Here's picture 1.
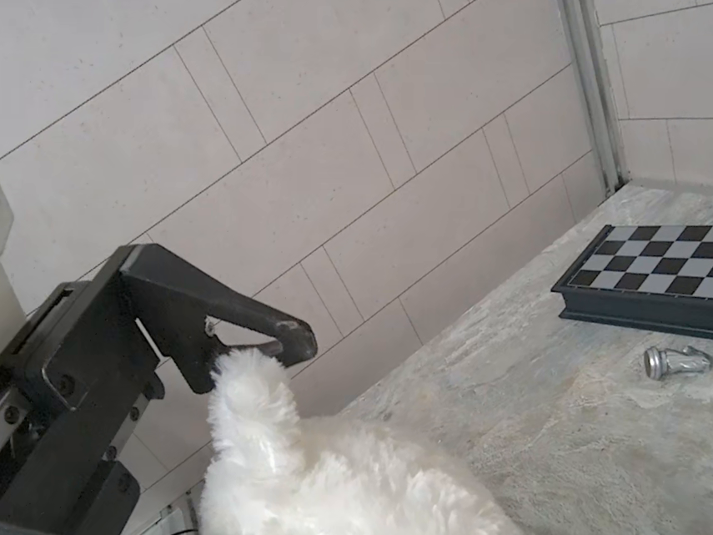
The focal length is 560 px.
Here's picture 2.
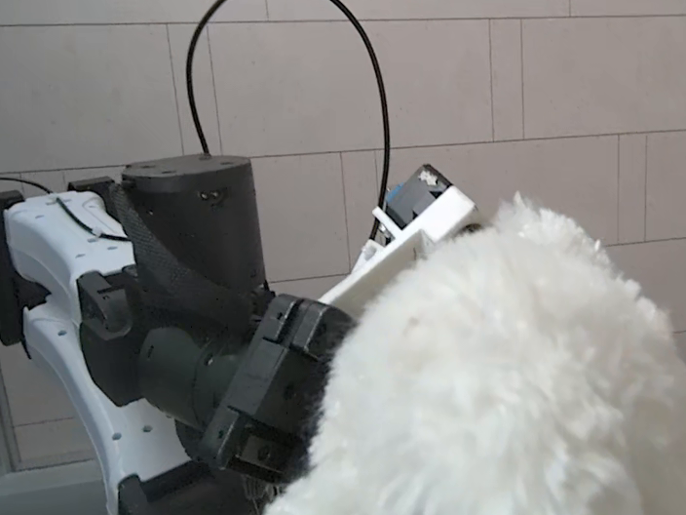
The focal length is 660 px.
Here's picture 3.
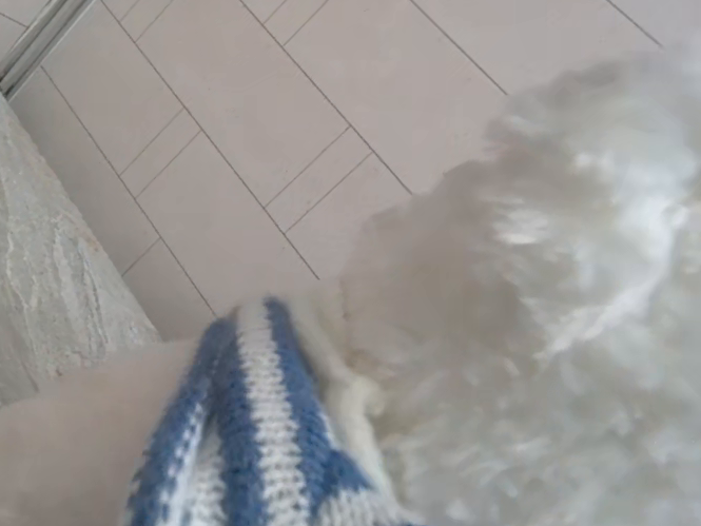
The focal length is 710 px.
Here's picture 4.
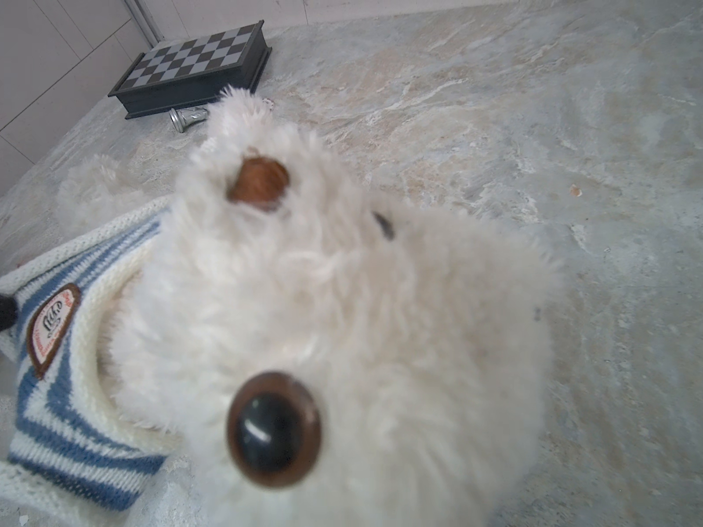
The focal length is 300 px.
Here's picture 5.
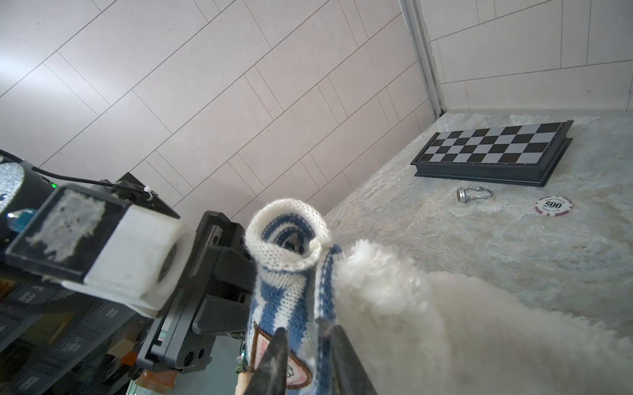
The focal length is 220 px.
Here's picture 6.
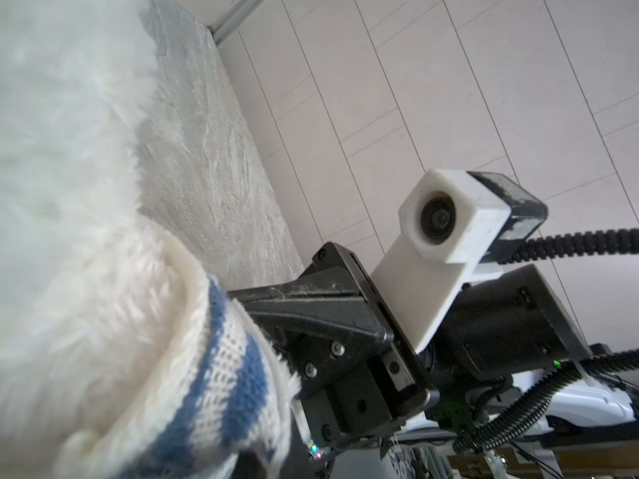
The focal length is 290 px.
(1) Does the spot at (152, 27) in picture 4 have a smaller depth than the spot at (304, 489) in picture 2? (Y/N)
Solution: N
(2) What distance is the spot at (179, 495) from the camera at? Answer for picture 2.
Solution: 0.46 meters
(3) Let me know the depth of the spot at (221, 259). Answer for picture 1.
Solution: 0.72 meters
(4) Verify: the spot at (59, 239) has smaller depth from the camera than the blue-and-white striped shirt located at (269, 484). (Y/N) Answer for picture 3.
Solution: N
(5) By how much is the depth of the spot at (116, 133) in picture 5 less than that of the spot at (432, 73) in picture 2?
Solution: 0.17 meters
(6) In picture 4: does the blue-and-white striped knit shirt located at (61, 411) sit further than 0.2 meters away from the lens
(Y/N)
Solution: N
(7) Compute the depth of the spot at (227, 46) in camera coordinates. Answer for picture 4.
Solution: 0.45 meters
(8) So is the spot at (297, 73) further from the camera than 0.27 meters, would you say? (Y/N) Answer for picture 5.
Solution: Y
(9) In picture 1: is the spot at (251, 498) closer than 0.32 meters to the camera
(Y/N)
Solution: Y
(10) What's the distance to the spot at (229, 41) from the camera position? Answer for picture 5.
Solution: 0.55 meters
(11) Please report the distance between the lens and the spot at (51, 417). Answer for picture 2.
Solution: 0.81 meters
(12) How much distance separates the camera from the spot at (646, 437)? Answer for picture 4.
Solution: 0.18 meters
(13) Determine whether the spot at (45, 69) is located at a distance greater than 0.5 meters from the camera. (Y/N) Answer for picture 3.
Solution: Y
